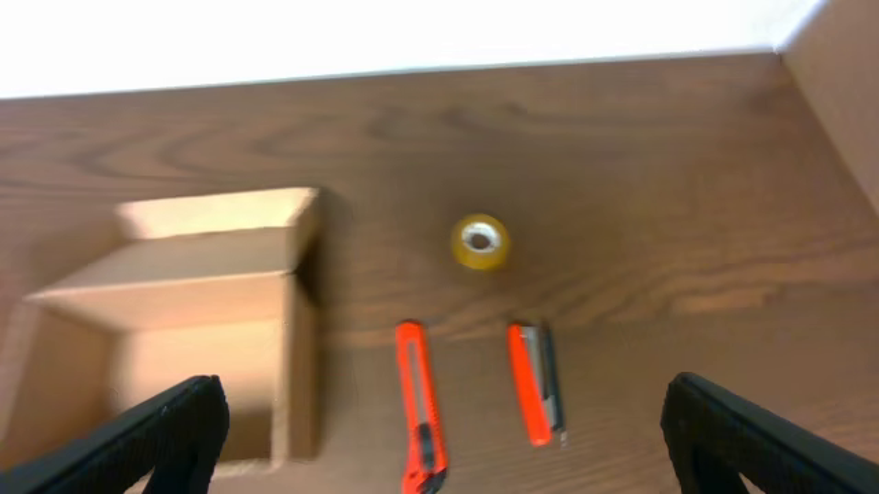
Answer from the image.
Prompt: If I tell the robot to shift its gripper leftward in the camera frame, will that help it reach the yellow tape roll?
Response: No

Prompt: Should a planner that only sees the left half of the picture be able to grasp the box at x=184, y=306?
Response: Yes

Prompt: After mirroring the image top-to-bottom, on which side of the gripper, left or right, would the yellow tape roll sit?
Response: Right

